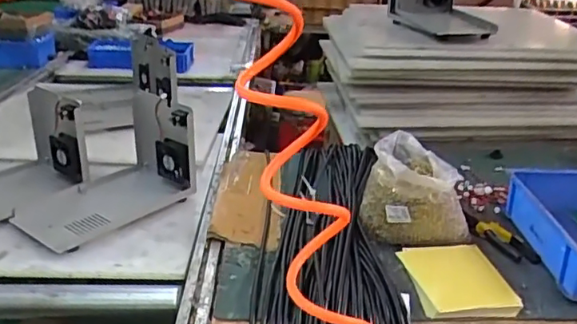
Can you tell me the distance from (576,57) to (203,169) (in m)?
0.914

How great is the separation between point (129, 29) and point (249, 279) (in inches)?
60.76

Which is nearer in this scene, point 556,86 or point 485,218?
point 485,218

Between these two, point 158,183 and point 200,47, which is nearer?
point 158,183

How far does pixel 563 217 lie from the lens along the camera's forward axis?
3.558 ft

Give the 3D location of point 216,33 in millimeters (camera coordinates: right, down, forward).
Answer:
(-297, -538, 2395)

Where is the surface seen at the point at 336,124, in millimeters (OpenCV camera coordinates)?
(140, -112, 1681)

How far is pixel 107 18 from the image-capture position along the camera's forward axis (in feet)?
7.194

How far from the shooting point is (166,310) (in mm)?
842

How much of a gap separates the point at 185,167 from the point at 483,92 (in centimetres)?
71.7

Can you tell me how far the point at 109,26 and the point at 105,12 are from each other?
0.268 feet

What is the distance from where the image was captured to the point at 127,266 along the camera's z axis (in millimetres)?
877

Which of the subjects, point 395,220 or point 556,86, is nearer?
point 395,220

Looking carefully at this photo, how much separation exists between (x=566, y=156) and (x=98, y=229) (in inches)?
41.75

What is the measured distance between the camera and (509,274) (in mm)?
874

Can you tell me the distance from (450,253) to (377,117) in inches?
18.85

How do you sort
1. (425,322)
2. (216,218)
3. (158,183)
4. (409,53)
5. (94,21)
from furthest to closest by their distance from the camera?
(94,21)
(409,53)
(158,183)
(216,218)
(425,322)

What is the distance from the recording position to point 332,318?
0.451 metres

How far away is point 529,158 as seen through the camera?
53.19 inches

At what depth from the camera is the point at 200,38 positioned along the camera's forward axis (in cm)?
234.6

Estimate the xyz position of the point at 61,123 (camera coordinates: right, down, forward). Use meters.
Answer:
(-0.406, -0.070, 1.041)

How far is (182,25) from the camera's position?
7.950 feet

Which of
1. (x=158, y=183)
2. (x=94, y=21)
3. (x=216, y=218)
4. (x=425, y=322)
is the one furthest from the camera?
(x=94, y=21)
